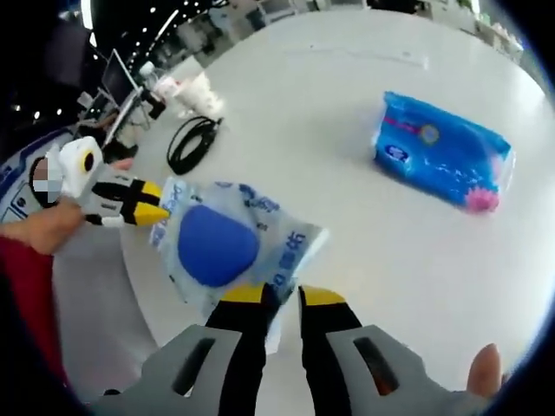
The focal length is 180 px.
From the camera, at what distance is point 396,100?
0.352 ft

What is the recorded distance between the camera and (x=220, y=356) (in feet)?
0.143

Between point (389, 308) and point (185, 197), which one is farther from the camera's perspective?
point (185, 197)

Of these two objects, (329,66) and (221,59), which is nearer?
(329,66)

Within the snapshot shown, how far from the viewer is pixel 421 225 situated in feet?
0.355

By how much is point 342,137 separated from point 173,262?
0.749 feet

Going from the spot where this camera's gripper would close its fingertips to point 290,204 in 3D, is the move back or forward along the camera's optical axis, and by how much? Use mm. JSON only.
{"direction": "forward", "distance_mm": 33}

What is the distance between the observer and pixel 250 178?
0.629ft

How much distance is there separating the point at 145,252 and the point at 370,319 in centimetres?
31.1

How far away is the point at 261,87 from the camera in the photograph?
26.9 cm

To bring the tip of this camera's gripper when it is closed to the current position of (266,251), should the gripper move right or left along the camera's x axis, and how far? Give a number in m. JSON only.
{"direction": "left", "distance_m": 0.023}

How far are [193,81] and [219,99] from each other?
93 mm

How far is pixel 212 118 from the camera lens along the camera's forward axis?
292 millimetres

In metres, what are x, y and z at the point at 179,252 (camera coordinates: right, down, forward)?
(-0.113, 0.054, 0.177)

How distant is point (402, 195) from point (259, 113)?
0.679 ft

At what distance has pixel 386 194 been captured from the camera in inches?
5.09

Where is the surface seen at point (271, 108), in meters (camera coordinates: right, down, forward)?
(-0.013, -0.132, 0.229)

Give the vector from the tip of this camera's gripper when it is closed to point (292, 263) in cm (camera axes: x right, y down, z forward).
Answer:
(-0.3, -1.5, -0.4)

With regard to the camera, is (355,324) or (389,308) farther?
(389,308)

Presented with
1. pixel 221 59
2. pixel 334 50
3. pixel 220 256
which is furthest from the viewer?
pixel 221 59

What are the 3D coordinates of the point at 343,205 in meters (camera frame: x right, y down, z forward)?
(0.050, 0.001, 0.141)

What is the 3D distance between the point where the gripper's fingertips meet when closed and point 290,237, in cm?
3.2

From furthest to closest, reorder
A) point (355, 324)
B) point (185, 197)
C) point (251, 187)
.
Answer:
point (185, 197)
point (251, 187)
point (355, 324)

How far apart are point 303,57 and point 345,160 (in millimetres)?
272

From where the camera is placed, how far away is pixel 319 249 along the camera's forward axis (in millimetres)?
135

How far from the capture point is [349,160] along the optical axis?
15.4cm

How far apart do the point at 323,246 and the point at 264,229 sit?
0.049m
